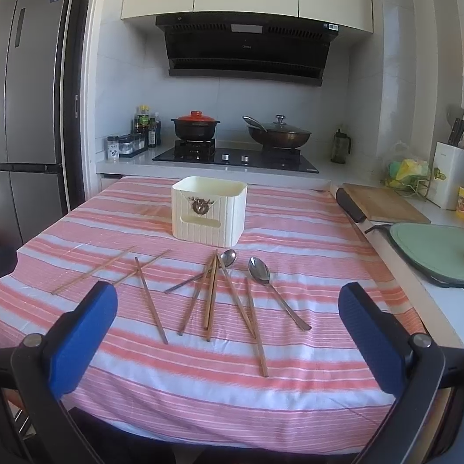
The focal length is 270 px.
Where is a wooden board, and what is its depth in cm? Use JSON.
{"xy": [380, 203], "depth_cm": 73.3}
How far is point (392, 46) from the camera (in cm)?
88.3
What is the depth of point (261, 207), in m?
0.86
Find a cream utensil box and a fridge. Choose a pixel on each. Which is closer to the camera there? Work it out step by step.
Cream utensil box: at (208, 209), depth: about 58.7 cm
Fridge: at (18, 136), depth: about 104.3 cm
Compare the depths: 58.7 < 104.3
Closer: cream utensil box
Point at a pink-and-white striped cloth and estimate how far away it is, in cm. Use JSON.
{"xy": [193, 390], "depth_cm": 26.7}
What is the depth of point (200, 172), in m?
1.08
